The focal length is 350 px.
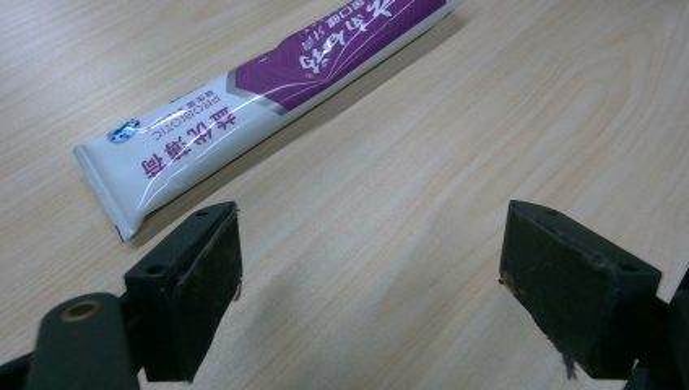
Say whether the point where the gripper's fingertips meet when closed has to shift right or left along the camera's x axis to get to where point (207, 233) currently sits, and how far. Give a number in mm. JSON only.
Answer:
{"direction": "left", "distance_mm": 40}

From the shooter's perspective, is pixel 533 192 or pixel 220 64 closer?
pixel 533 192

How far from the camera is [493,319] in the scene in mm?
116

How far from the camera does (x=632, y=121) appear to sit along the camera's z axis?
0.160 meters

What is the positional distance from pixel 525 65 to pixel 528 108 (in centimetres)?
3.0

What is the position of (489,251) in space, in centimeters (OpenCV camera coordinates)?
(5.3, 2.0, 12.8)

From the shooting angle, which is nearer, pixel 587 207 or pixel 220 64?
pixel 587 207

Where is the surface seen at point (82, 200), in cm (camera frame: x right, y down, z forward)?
(-10.3, 0.2, 13.8)

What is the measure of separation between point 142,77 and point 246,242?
107 mm

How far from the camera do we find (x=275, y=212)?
0.445ft

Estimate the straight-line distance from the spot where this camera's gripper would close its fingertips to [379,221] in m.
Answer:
0.021

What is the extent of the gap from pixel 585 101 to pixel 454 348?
134 mm

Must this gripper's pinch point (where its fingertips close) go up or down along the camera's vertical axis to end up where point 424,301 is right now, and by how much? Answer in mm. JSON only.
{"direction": "down", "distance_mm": 28}

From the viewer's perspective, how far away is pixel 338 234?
13.1cm

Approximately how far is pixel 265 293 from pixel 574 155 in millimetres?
138

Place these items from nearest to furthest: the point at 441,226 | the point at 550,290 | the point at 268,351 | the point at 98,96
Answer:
the point at 550,290, the point at 268,351, the point at 441,226, the point at 98,96

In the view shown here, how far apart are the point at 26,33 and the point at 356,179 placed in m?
0.197

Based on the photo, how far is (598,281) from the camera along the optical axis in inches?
2.47

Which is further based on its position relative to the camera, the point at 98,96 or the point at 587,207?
the point at 98,96

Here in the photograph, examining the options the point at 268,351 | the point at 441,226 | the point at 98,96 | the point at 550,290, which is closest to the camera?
the point at 550,290

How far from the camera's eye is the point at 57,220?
134mm

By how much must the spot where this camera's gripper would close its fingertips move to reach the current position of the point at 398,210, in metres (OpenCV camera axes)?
(0.011, -0.002, 0.023)

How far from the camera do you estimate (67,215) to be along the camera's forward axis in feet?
0.442

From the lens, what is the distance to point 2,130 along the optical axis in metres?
0.155

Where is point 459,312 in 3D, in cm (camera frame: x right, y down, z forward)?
(3.8, 3.9, 11.7)

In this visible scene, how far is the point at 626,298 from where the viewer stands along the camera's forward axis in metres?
0.060

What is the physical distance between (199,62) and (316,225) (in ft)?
0.358
